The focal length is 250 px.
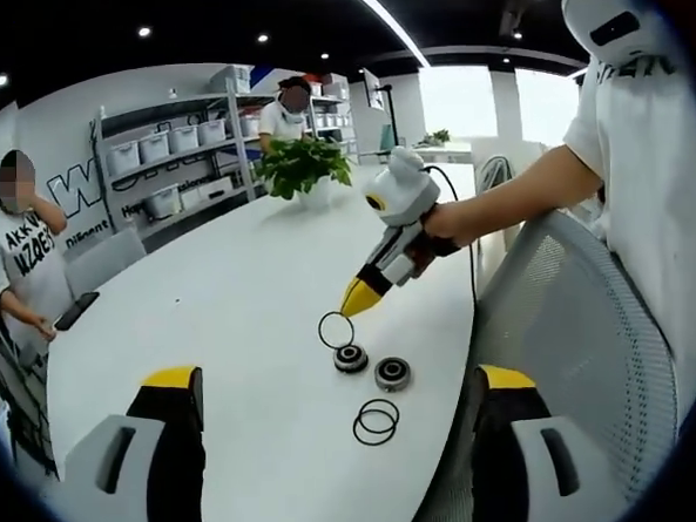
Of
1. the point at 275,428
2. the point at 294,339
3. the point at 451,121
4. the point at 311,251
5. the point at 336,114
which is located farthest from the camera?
the point at 451,121

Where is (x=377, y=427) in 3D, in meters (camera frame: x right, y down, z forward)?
(0.031, 0.177, 0.219)

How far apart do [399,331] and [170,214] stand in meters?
2.419

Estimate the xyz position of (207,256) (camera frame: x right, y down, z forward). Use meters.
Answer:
(-0.462, -0.014, 0.723)

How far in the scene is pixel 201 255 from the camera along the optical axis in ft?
2.430

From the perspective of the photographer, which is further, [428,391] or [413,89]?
[413,89]

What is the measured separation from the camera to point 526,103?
3.547m

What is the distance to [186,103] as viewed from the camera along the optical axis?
169.1 centimetres

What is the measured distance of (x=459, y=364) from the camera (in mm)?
271

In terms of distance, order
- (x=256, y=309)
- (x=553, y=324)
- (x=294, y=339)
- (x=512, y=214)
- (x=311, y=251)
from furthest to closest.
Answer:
(x=311, y=251) → (x=256, y=309) → (x=294, y=339) → (x=512, y=214) → (x=553, y=324)

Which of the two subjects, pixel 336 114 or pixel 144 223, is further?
pixel 336 114

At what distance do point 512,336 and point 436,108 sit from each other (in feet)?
19.641

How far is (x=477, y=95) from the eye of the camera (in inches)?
160.51

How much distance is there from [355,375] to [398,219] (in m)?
0.197

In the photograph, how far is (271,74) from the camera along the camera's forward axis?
10.068 ft

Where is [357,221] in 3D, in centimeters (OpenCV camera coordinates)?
(2.9, -12.6, 77.6)

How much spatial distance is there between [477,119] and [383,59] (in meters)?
2.469

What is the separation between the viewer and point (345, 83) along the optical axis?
4.077 metres

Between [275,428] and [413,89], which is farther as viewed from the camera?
[413,89]

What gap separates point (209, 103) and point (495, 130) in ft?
17.746

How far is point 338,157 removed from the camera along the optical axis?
893 millimetres

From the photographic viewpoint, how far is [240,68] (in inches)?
79.87

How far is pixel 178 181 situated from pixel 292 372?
2.845 metres
